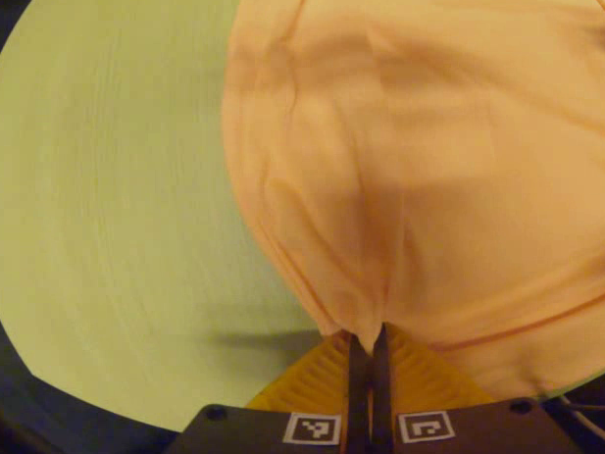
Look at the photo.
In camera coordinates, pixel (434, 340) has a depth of 15.9 cm.
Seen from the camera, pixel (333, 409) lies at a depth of 7.9 cm.
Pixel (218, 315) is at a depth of 16.6 cm.
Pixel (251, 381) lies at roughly 16.9 cm from the camera.
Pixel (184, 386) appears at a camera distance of 17.8 cm.
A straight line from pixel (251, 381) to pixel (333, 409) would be 10.8 cm long.
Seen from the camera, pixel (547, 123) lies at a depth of 12.6 cm.
